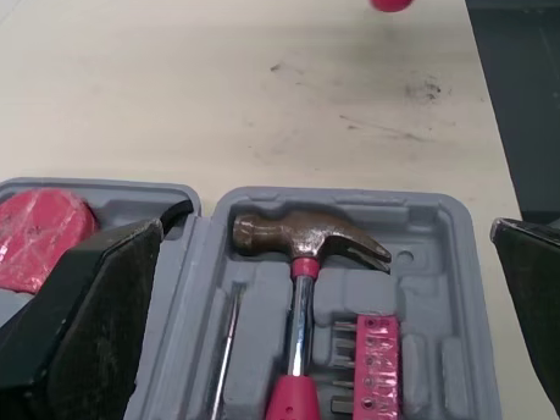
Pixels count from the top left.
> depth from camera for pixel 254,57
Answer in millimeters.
Approximately 347 millimeters.
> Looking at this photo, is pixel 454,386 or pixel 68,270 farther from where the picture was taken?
Pixel 454,386.
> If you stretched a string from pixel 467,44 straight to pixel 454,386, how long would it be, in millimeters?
Approximately 248 millimeters.
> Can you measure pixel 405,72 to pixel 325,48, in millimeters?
Approximately 64 millimeters.
